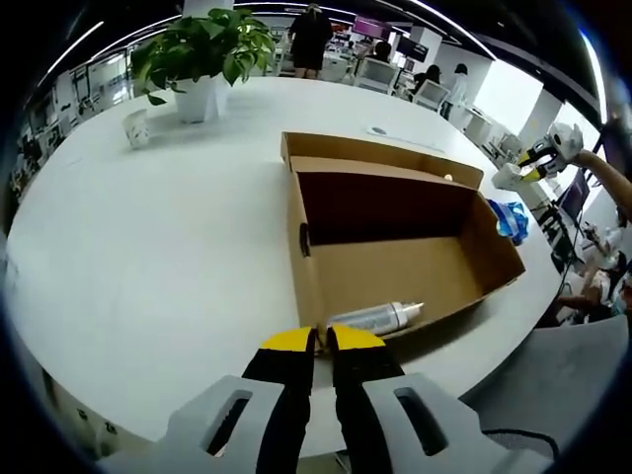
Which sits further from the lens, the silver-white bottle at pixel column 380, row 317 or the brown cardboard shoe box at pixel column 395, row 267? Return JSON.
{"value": "brown cardboard shoe box"}

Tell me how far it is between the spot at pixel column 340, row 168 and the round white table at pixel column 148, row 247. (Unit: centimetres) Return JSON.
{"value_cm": 29.9}

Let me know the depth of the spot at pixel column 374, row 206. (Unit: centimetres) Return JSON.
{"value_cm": 24.8}

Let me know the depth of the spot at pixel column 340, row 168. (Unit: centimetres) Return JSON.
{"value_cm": 30.6}

